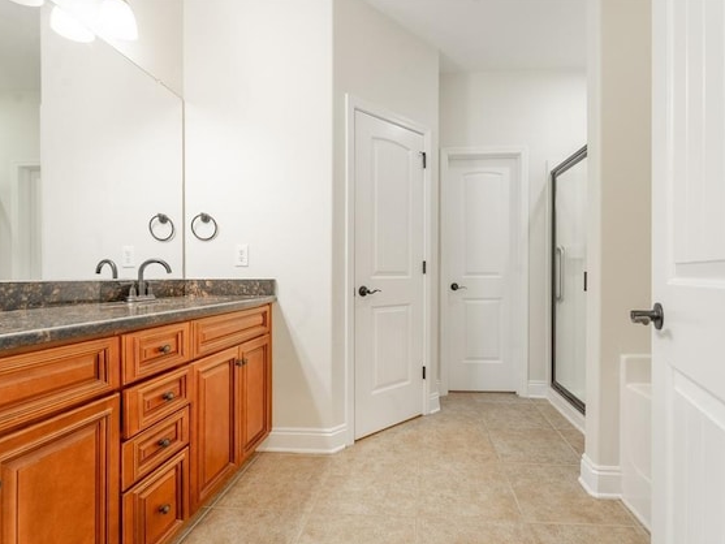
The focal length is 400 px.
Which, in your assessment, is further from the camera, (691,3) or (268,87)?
(268,87)

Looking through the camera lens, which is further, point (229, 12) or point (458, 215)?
point (458, 215)

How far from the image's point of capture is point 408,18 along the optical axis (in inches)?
104

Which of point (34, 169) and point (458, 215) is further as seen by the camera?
point (458, 215)

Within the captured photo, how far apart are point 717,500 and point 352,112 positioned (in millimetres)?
2256

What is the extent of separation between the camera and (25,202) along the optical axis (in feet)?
4.84

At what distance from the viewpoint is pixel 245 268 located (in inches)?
92.2

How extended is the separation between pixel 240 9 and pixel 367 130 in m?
0.99

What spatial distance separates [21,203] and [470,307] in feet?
9.81

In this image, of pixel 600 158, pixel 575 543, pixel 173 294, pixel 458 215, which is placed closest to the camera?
pixel 575 543

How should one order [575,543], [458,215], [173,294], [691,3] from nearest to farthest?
[691,3], [575,543], [173,294], [458,215]

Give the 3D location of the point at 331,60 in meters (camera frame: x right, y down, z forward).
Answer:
(-0.18, -1.19, 2.27)

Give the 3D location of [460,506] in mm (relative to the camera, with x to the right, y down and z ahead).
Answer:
(421, 1013, 1739)

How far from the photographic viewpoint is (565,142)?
10.8 ft

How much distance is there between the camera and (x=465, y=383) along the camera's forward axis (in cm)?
346

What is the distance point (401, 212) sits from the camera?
2.71 m

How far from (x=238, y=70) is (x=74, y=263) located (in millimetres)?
1391

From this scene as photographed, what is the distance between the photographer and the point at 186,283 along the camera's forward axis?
7.71 ft

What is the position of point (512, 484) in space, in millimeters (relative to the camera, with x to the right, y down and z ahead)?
(712, 1012, 1917)

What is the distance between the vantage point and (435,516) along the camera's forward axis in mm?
1678

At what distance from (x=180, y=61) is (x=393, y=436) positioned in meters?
2.58

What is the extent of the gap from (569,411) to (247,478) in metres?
2.18

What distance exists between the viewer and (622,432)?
5.79 feet
